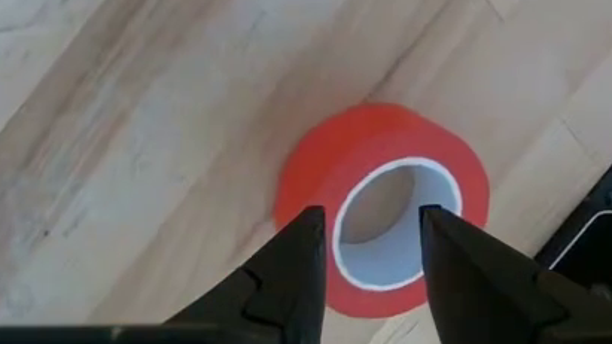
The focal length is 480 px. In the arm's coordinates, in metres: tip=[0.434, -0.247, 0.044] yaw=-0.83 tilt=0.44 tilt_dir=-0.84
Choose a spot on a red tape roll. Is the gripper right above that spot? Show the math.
Red tape roll: pixel (377, 139)
Going straight down, the gripper lands at: (325, 179)
Offset right in the image: about 0.014 m
Offset up in the image: about 0.010 m
Image right, in the arm's axes = (cos(yaw), sin(yaw)) = (cos(-0.83), sin(-0.83)) = (0.675, -0.738)
Image up, in the arm's axes = (-sin(yaw), cos(yaw)) = (0.738, 0.675)
Move = offset right * image right + offset up * image up = 0.014 * (0.675, -0.738) + 0.010 * (0.738, 0.675) = (0.017, -0.004) m
Target = tip + move = (0.434, -0.247) + (0.017, -0.004) = (0.451, -0.251) m
Length of the move = sqrt(0.017^2 + (-0.004)^2) = 0.017 m
Lined up (within 0.02 m)? 0.017 < 0.02, so yes
